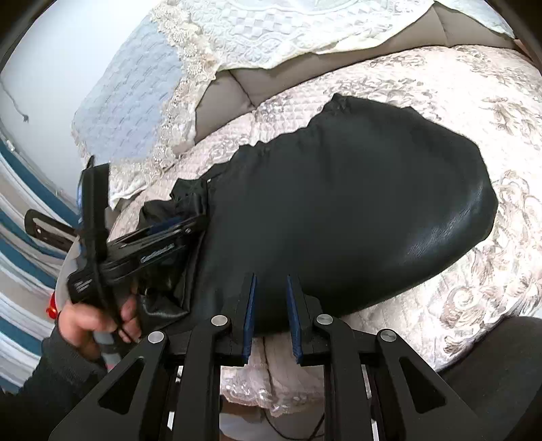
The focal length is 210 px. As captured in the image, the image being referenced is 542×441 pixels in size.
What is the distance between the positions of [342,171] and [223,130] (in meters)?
0.471

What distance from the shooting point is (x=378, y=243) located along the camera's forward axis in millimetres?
119

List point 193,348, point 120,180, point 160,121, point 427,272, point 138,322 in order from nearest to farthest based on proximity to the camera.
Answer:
point 193,348, point 427,272, point 138,322, point 160,121, point 120,180

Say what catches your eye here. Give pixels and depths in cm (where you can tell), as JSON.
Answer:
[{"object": "garment", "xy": [356, 204], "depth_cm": 14.7}, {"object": "striped rug", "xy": [20, 271]}]

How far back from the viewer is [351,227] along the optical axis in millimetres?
139

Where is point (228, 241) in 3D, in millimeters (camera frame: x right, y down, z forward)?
(-39, 14, 199)

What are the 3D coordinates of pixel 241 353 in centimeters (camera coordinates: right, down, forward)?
(-1.0, 4.6, 6.5)

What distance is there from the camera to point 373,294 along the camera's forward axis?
4.61 inches

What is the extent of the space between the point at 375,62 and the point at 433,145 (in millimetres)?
438

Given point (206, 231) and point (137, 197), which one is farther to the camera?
point (137, 197)

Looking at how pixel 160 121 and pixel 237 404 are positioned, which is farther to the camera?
pixel 160 121

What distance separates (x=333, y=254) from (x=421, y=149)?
10.9cm

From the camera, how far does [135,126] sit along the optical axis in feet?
1.715

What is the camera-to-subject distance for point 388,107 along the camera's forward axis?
0.534 ft

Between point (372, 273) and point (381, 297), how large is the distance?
0.064 ft

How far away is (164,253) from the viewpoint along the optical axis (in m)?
0.166

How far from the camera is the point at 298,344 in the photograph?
7.0 centimetres

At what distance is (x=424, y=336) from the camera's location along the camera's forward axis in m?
0.092
